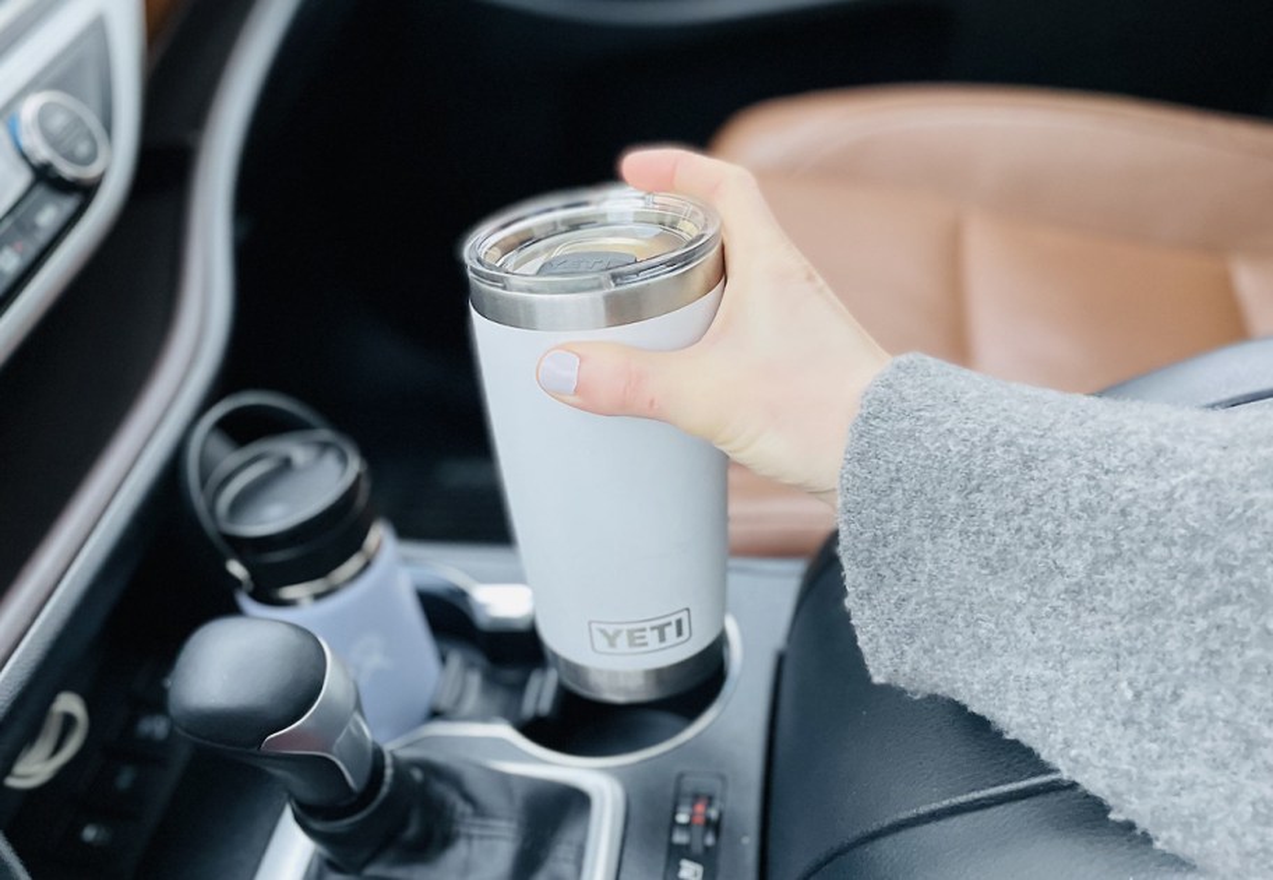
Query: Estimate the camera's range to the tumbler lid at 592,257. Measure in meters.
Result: Maybe 0.566 meters.
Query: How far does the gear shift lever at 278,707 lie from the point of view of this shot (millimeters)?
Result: I'd estimate 575 millimeters.
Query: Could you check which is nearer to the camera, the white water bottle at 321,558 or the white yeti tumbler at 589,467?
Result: Pretty sure it's the white yeti tumbler.
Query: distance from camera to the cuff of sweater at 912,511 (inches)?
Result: 20.9 inches from the camera.
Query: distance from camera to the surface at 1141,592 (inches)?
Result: 19.4 inches, roughly.
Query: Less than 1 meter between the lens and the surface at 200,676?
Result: Yes
